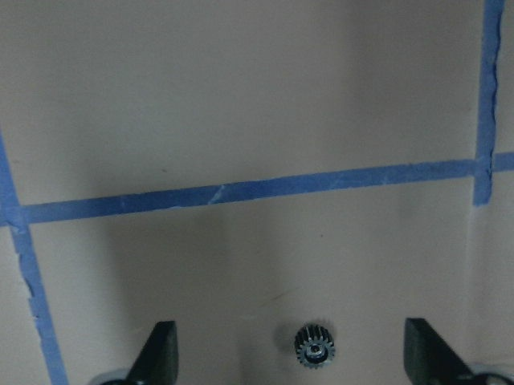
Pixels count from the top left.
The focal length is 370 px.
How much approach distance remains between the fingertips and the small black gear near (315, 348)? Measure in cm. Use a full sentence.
Along where the gripper points, the separation between its tips and the small black gear near (315, 348) is 4.8 centimeters.
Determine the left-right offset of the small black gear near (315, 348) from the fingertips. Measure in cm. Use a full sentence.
To line the gripper up with the small black gear near (315, 348), it needs to move 1.9 centimeters to the right.
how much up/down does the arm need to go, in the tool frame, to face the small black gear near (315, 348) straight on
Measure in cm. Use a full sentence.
In the end effector frame, the vertical misalignment between the approach axis and the small black gear near (315, 348) is 3.6 centimeters down.
